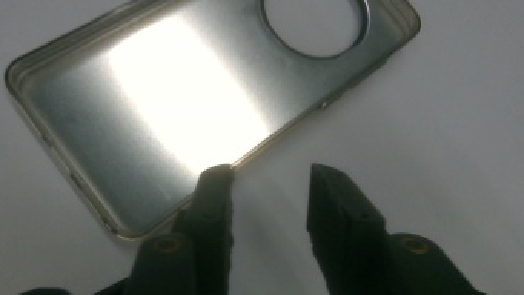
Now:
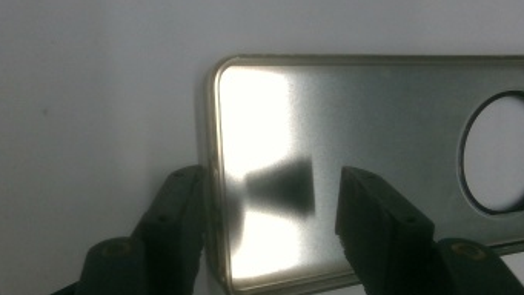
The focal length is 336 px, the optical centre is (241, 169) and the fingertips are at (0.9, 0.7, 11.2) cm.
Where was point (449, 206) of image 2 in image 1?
[291, 72]
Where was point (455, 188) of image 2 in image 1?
[286, 56]
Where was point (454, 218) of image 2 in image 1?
[302, 79]
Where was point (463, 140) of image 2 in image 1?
[265, 19]
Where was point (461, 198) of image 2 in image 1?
[299, 61]
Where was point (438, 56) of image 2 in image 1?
out of view
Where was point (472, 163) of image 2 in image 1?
[292, 33]
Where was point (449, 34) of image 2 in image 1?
out of view
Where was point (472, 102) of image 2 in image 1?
out of view
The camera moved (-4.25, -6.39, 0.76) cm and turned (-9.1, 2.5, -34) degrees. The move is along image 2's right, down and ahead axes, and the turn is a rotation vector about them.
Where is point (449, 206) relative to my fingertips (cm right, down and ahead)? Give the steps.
In image 1: (291, 72)
Lens distortion: small
With the camera's turn undone = (291, 72) rotated by (9.1, -2.5, 34) degrees = (342, 59)
Shift in y = 59 - 206 = -147 px
Pixels from centre = 59 - 169 = -110 px
Depth = (focal length · move down - pixels from centre · move ahead) / shift = (336 · (-6.39) - (-110) · 0.76) / (-147) = (-2147.04 - (-83.6)) / (-147) = -2063.44 / (-147) = 14.0 cm
Right of the camera = (x - centre x) · depth / focal length = (449 - 241) · 14.0 / 336 = 8.7 cm
Down from the camera = (y - centre y) · depth / focal length = (206 - 169) · 14.0 / 336 = 1.5 cm
From the fingertips = (right, down, depth) - fingertips = (8.7, 1.5, 14.0) - (0.9, 0.7, 11.2) = (7.8, 0.8, 2.8) cm
If I closed now, would that point be between the fingertips? no
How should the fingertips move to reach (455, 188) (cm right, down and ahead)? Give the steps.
In image 1: (286, 56)
Lens distortion: small
With the camera's turn undone = (286, 56) rotated by (9.1, -2.5, 34) degrees = (348, 41)
Shift in y = 41 - 188 = -147 px
Pixels from centre = 41 - 169 = -128 px
Depth = (focal length · move down - pixels from centre · move ahead) / shift = (336 · (-6.39) - (-128) · 0.76) / (-147) = (-2147.04 - (-97.28)) / (-147) = -2049.76 / (-147) = 13.9 cm
Right of the camera = (x - centre x) · depth / focal length = (455 - 241) · 13.9 / 336 = 8.9 cm
Down from the camera = (y - centre y) · depth / focal length = (188 - 169) · 13.9 / 336 = 0.8 cm
From the fingertips = (right, down, depth) - fingertips = (8.9, 0.8, 13.9) - (0.9, 0.7, 11.2) = (8.0, 0.1, 2.7) cm
If I closed now, would that point be between the fingertips? no
